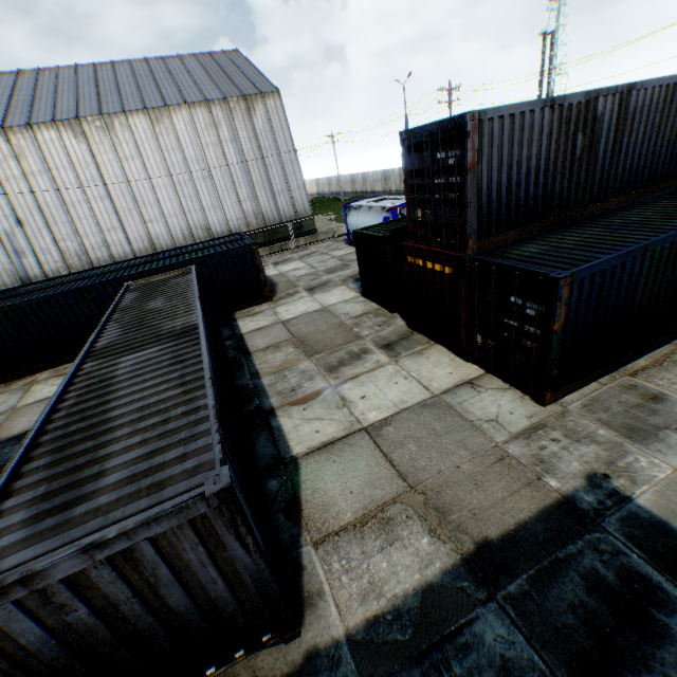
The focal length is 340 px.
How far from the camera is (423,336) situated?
36.9 ft

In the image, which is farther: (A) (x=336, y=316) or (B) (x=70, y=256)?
(B) (x=70, y=256)

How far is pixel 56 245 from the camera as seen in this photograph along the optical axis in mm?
23766

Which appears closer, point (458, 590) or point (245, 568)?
point (245, 568)

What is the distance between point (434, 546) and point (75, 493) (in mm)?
4937

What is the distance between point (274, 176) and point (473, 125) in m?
24.0

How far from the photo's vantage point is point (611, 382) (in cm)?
780

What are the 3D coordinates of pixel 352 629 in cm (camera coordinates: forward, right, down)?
(457, 19, 394)

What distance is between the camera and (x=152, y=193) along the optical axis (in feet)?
82.7

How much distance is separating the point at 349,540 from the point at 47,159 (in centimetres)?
3054

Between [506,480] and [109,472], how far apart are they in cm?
617

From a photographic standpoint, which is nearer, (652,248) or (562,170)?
(652,248)

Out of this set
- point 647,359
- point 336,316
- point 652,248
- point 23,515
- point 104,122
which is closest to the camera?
point 23,515

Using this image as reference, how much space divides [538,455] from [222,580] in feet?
19.0

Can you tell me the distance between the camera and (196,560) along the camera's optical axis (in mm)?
3469

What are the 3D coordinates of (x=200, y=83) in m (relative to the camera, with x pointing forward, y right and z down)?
(27.91, -11.38, -21.06)

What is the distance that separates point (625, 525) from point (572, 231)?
696 cm

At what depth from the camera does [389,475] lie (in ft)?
21.8

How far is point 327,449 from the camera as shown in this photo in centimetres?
758

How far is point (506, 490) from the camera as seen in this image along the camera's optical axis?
594 centimetres

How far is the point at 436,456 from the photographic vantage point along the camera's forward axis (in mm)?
6855

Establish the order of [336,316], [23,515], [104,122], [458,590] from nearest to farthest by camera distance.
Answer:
[23,515] → [458,590] → [336,316] → [104,122]

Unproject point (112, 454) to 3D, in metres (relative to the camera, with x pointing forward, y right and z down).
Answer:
(4.21, -2.81, 1.44)
